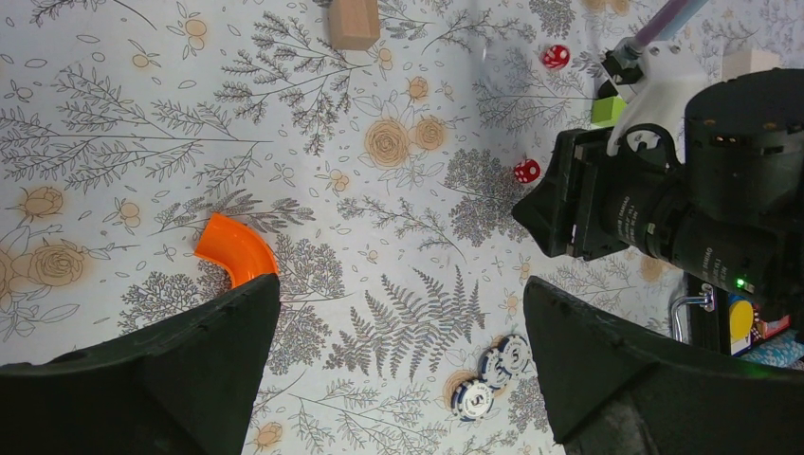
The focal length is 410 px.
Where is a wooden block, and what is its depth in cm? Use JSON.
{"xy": [347, 19], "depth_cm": 28.8}
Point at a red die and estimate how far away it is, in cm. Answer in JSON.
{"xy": [526, 171], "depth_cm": 38.6}
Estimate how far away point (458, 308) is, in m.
0.379
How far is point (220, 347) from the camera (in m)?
0.102
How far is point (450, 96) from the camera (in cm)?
36.1
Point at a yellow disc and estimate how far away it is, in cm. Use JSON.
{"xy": [740, 312], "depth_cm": 50.9}
